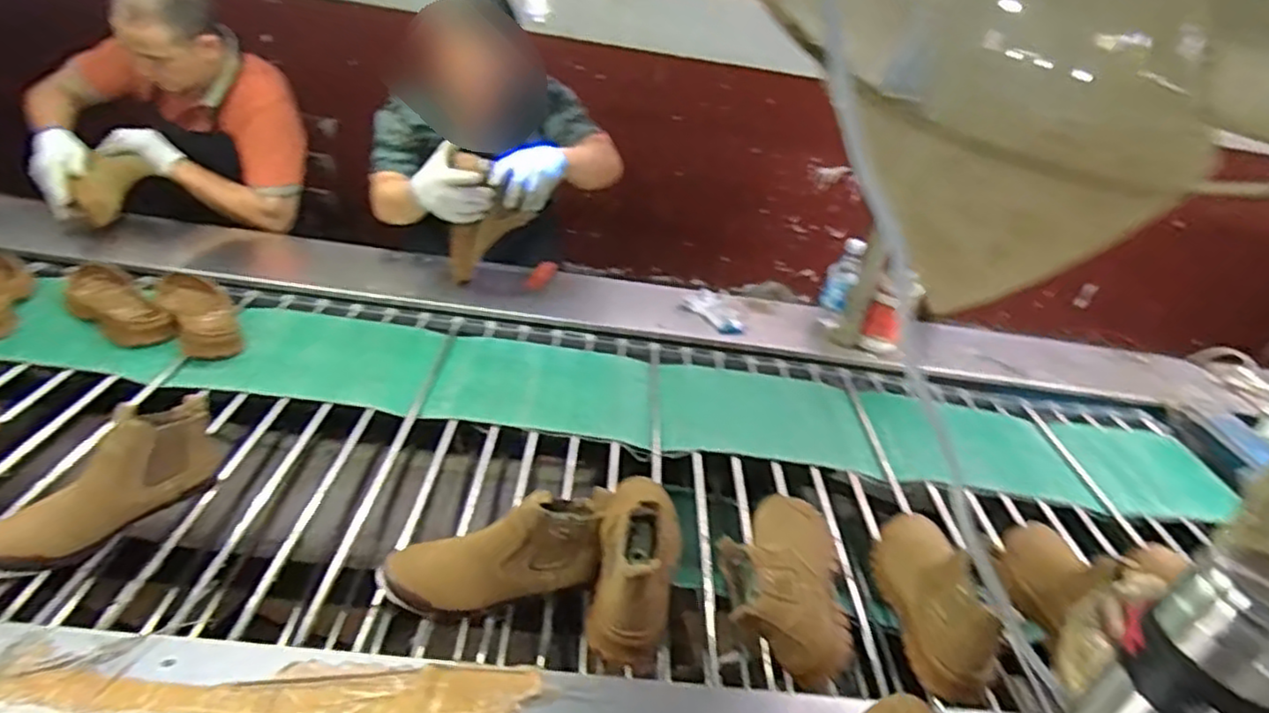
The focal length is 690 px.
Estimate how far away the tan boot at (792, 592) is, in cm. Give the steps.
Edges: (769, 495), (811, 690)
Actual size: about 27.4 cm
Size in pixels = sqrt((811 - 769)^2 + (690 - 495)^2) = 199 px
Depth = focal length * actual size / size in pixels = 690 * 27.4 / 199 = 95.0 cm
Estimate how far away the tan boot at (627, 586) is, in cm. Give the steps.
Edges: (645, 476), (635, 671)
Actual size: about 25.7 cm
Size in pixels = sqrt((645 - 635)^2 + (671 - 476)^2) = 195 px
Depth = focal length * actual size / size in pixels = 690 * 25.7 / 195 = 90.9 cm
